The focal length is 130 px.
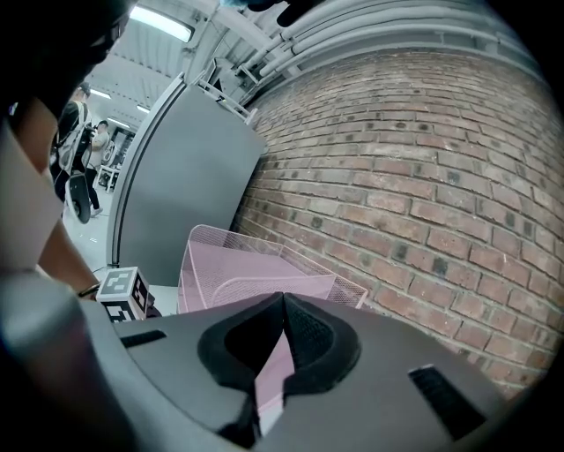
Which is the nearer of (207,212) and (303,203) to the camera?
(303,203)

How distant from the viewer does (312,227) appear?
1.441ft

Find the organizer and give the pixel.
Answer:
(256,277)

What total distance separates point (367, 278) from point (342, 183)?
0.295 meters

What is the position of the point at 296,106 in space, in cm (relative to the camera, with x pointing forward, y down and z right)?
(71.9, -80.9, 8.8)

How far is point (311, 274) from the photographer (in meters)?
0.399

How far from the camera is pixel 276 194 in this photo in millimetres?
605

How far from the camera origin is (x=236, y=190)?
2.097ft

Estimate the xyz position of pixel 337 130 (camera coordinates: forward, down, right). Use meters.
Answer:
(0.458, -0.395, 0.225)

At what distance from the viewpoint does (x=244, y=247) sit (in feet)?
1.252

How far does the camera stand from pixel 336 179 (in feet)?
1.377

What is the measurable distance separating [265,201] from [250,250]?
1.016ft

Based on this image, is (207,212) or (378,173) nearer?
(378,173)

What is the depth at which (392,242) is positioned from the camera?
0.899ft

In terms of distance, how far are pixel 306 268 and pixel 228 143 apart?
62.7 cm

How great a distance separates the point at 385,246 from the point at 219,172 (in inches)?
26.76

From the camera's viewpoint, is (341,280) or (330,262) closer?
(341,280)

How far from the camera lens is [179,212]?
48.0 cm
